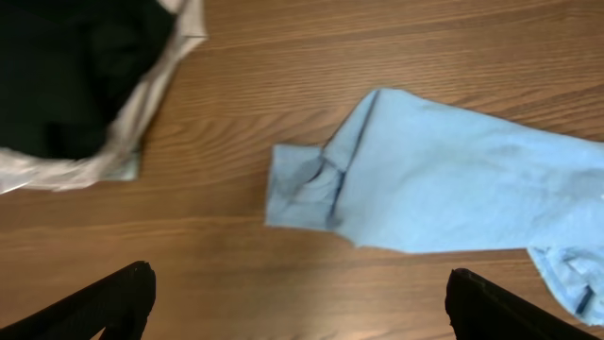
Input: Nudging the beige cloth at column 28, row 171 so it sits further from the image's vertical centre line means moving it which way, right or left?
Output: Left.
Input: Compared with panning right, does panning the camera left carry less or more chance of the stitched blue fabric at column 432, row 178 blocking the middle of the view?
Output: Less.
